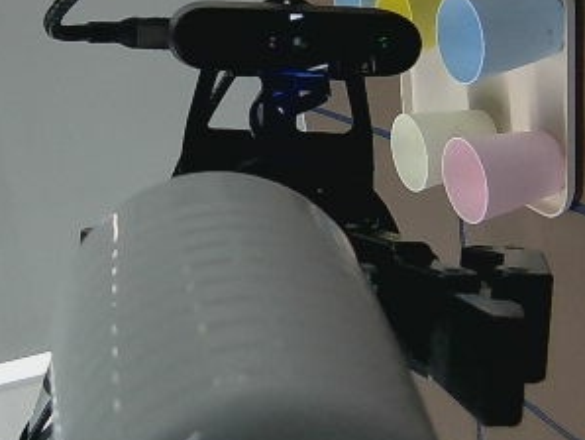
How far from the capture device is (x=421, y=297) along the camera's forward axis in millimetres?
240

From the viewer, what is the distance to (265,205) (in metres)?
0.17

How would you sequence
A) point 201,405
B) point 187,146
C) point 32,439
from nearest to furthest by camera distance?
point 201,405, point 32,439, point 187,146

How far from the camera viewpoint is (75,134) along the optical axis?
1953 millimetres

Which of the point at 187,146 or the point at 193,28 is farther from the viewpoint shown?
the point at 187,146

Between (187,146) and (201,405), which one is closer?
(201,405)

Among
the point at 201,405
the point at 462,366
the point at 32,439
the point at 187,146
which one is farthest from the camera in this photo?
the point at 187,146

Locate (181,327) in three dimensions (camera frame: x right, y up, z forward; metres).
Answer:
(-0.017, -0.017, 0.142)

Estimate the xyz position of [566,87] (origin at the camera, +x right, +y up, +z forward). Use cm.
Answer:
(22.4, 11.0, 78.2)

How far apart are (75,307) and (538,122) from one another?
0.72 meters

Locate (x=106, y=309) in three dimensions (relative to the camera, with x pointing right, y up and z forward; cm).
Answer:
(-3.2, -1.5, 15.5)

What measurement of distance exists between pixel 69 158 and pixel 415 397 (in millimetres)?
1900

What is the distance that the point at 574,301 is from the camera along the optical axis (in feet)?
2.80

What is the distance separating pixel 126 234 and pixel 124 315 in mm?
27

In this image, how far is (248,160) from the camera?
296 mm

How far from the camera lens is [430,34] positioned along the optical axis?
33.20 inches

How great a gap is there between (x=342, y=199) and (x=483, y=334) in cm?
9.2

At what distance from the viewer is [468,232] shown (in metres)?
1.01

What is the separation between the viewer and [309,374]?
0.13 metres

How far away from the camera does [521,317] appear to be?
20.4cm

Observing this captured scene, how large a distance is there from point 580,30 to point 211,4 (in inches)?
20.35

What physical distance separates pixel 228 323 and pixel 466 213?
2.320 feet
